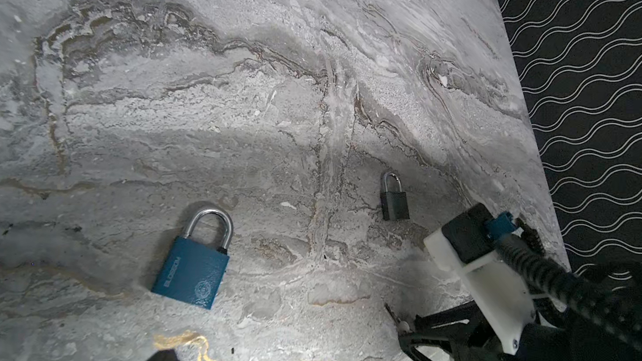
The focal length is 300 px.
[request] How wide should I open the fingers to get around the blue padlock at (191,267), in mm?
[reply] Approximately 36 mm
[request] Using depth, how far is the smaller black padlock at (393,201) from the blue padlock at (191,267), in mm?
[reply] Approximately 205 mm
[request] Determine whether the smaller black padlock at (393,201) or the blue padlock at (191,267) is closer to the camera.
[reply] The blue padlock
